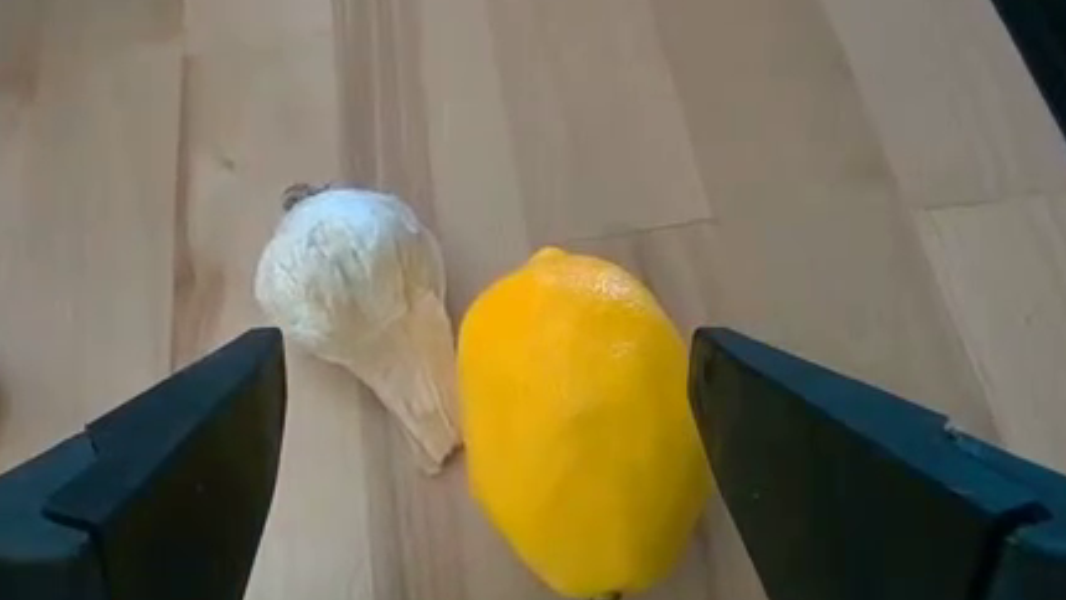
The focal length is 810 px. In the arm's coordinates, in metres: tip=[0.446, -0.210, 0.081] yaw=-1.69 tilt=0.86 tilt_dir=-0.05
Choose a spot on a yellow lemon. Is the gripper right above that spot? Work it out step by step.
Yellow lemon: at (583, 442)
Going straight down, the gripper lands at: (490, 454)
Gap right in the picture ≈ 0.016 m
Gap up in the picture ≈ 0.000 m
Picture right, in the arm's axes = (cos(yaw), sin(yaw)) = (cos(-1.69), sin(-1.69)) = (-0.119, -0.993)
Picture up, in the arm's axes = (-sin(yaw), cos(yaw)) = (0.993, -0.119)
Move = gap right × picture right + gap up × picture up = 0.016 × (-0.119, -0.993) + 0.000 × (0.993, -0.119) = (-0.002, -0.016) m
Goal = tip + move = (0.446, -0.210) + (-0.002, -0.016) = (0.444, -0.226) m
Distance to move = √((-0.002)² + (-0.016)²) = 0.016 m
Lined up (within 0.02 m)? 0.016 < 0.02, so yes
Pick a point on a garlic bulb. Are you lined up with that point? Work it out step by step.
Garlic bulb: at (350, 278)
Going straight down, the gripper lands at: (490, 454)
Gap right in the picture ≈ -0.027 m
Gap up in the picture ≈ 0.037 m
Picture right, in the arm's axes = (cos(yaw), sin(yaw)) = (cos(-1.69), sin(-1.69)) = (-0.119, -0.993)
Picture up, in the arm's axes = (-sin(yaw), cos(yaw)) = (0.993, -0.119)
Move = gap right × picture right + gap up × picture up = -0.027 × (-0.119, -0.993) + 0.037 × (0.993, -0.119) = (0.040, 0.022) m
Goal = tip + move = (0.446, -0.210) + (0.040, 0.022) = (0.486, -0.188) m
Distance to move = √(0.040² + 0.022²) = 0.046 m
Lined up (within 0.02 m)? 0.046 ≥ 0.02, so no
